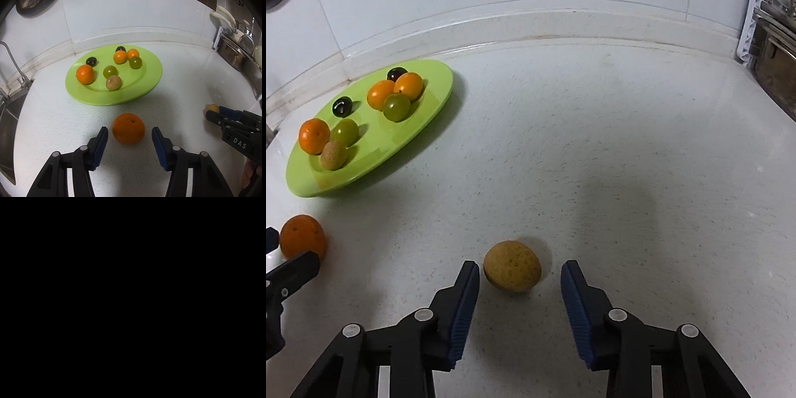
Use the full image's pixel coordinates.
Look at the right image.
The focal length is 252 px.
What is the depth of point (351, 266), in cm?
13.9
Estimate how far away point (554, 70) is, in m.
0.249
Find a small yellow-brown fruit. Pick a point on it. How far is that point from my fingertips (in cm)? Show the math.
Where the fingertips would meet: at (521, 268), depth ≈ 12.9 cm
Small yellow-brown fruit: at (512, 266), depth ≈ 11.0 cm
Forward = object depth − fingertip depth = 11.0 − 12.9 = -1.9 cm
Right of the fingertips ≈ -0.4 cm
Down from the fingertips ≈ -0.7 cm
Total distance = √(forward² + right² + down²) = √((-1.9)² + (-0.4)² + (-0.7)²) = 2.1 cm
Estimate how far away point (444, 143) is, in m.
0.195
